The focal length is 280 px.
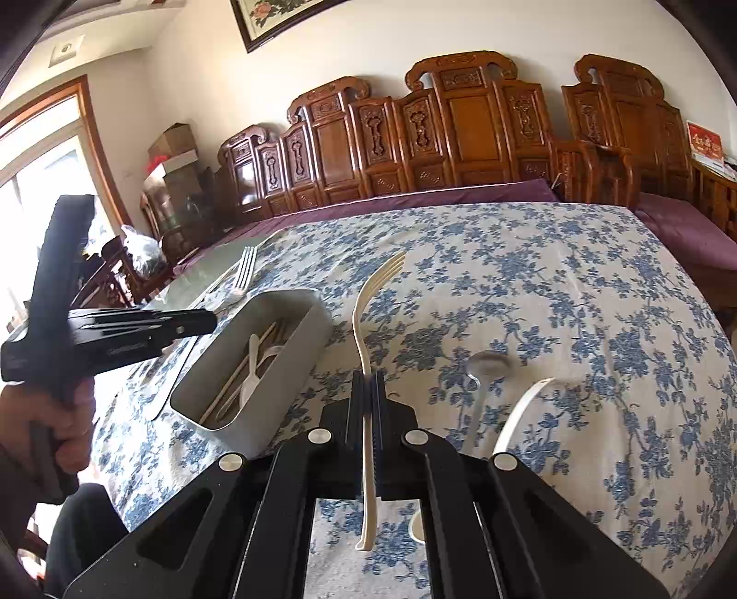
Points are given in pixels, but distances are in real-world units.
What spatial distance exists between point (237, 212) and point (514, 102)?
1.837 metres

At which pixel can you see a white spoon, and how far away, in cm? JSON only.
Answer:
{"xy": [521, 410], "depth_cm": 17.9}

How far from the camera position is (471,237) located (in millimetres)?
464

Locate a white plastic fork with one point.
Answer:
(367, 295)

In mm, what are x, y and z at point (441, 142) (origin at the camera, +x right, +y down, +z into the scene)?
(335, -754, 1075)

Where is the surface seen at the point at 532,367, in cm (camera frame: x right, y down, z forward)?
(15.5, 5.3, 23.0)

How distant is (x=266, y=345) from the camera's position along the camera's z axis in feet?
1.207

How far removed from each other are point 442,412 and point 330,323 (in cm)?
17.9

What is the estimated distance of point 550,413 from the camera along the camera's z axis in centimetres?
18.8

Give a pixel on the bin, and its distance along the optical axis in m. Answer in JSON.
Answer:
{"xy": [286, 383], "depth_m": 0.269}

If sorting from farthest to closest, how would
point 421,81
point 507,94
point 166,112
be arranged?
point 166,112 → point 421,81 → point 507,94

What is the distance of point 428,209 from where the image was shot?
63.0 centimetres

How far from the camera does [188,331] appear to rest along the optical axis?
182 millimetres

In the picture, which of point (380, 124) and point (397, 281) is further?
point (380, 124)

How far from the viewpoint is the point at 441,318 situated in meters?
0.321

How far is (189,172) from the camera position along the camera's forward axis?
1.626 metres

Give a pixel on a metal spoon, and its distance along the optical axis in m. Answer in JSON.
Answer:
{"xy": [484, 369], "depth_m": 0.247}

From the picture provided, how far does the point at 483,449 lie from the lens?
0.613 feet

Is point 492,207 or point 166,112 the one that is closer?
point 492,207

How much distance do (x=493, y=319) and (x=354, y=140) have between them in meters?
1.294

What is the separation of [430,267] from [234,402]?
0.330 metres
